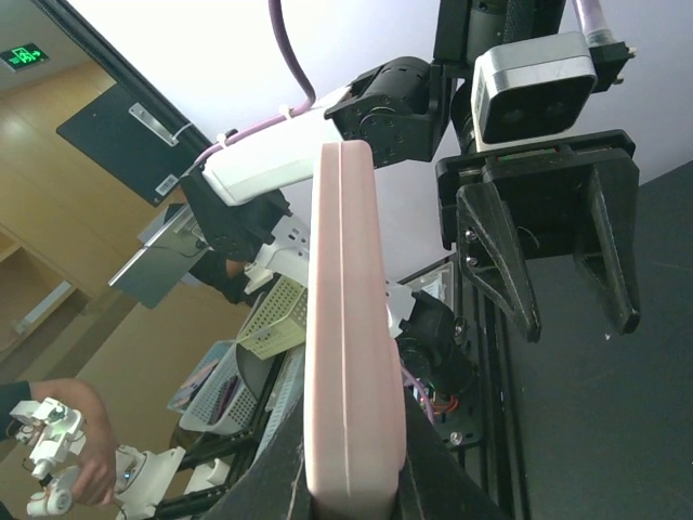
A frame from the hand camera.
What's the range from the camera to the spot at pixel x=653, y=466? Roughly 373 millimetres.
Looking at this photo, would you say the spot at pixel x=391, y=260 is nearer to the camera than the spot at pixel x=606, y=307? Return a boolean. False
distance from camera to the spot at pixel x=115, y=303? Roughly 3385 millimetres.
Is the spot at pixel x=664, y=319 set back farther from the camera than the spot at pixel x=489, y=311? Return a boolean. False
